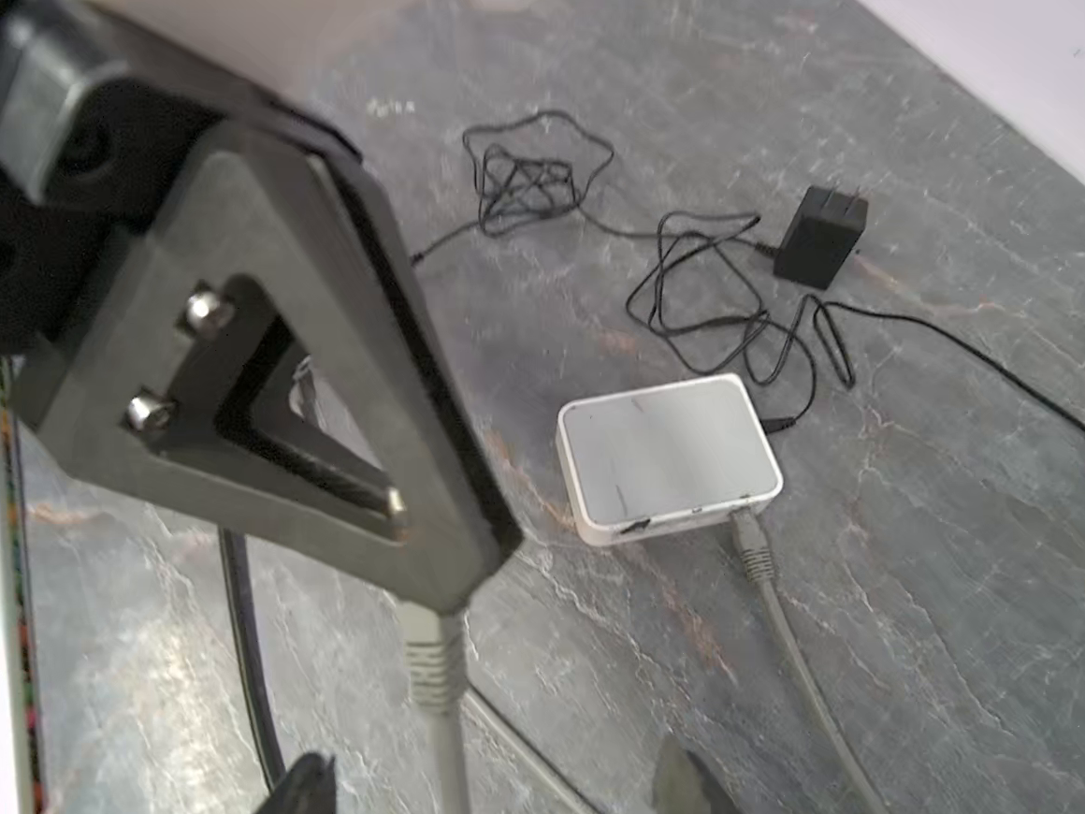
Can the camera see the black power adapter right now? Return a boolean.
True
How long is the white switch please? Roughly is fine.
I make the white switch about 11 centimeters.
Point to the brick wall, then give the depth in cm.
This photo doesn't show any brick wall.
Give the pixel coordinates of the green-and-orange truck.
I can't answer that: there isn't a green-and-orange truck in the photo.
